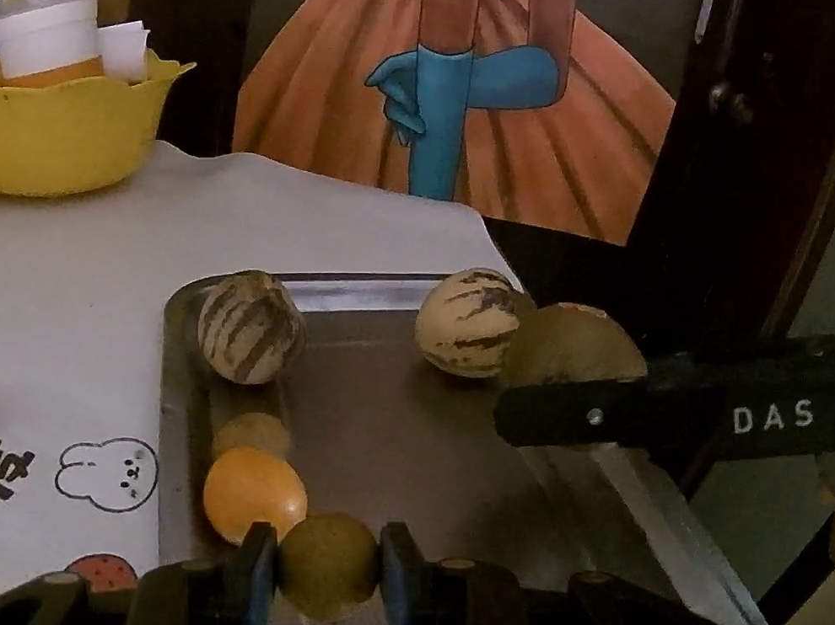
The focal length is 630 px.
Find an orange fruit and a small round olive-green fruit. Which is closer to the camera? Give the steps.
Orange fruit: at (255, 494), depth: about 19.6 cm
Small round olive-green fruit: at (328, 566), depth: about 13.4 cm
Depths: 13.4 < 19.6
Closer to the camera: small round olive-green fruit
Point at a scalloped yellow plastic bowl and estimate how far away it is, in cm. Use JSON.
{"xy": [56, 132], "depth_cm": 37.6}
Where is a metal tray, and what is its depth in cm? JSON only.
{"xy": [406, 469], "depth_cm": 25.4}
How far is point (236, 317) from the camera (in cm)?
26.1
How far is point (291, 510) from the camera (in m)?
0.198
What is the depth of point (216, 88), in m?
0.729
